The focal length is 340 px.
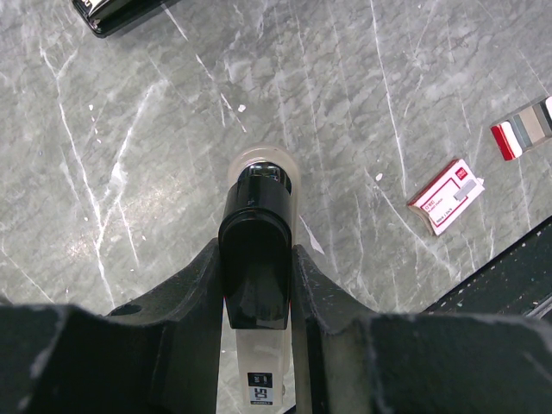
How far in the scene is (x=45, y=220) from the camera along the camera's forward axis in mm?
281

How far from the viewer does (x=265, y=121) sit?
0.30m

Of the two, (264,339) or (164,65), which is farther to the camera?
(164,65)

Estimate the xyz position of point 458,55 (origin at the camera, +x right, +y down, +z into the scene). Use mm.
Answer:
(181, -152, 330)

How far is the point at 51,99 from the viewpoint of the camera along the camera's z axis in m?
0.28

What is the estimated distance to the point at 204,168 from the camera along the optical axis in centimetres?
29.8

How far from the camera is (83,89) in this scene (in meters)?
0.28

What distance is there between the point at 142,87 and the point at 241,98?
0.09 m

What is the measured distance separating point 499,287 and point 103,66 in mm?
425

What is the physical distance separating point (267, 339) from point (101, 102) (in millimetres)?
247

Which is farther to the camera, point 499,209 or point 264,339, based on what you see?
point 499,209

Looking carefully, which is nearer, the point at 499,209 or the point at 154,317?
the point at 154,317

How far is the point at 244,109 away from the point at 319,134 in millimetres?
72

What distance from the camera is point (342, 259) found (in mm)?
315

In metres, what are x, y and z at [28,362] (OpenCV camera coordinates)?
(-0.023, 0.014, 0.031)

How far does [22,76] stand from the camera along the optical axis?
278mm

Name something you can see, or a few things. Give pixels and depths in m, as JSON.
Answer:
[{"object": "staples", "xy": [528, 128], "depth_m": 0.336}, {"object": "black stapler", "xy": [112, 13], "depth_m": 0.267}, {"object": "marble table", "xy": [155, 129], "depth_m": 0.292}, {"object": "box", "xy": [445, 197], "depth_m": 0.316}]

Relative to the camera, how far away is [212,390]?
9.5 cm
